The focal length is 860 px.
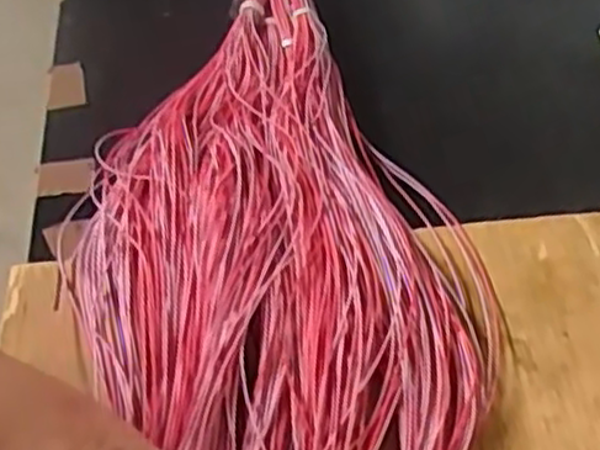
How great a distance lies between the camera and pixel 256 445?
0.422 m

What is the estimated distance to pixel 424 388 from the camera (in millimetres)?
432

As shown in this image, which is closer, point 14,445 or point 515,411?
point 14,445

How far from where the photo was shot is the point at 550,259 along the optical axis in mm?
491

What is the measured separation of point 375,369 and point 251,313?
0.232ft

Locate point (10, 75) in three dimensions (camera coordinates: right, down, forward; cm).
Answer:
(-48.5, -25.4, 147.4)

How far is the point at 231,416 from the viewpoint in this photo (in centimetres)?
42.6

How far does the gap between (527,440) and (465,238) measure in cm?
12.2

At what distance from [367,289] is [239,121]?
7.37 inches

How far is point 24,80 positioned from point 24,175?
6.28 inches

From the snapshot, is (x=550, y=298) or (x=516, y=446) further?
(x=550, y=298)

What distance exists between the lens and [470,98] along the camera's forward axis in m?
0.713

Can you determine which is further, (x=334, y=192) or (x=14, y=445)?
(x=334, y=192)

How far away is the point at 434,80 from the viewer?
72.0cm

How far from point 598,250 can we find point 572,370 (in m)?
0.080

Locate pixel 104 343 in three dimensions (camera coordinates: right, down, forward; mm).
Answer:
(-100, 60, 465)

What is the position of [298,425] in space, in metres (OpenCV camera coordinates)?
(0.000, 0.095, 0.425)

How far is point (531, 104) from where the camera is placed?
69.6cm

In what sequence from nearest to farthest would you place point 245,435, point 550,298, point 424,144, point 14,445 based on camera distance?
point 14,445, point 245,435, point 550,298, point 424,144

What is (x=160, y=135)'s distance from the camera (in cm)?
58.6

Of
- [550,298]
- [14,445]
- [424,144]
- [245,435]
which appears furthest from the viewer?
[424,144]

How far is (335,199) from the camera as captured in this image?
520 mm

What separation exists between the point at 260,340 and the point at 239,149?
15.3cm
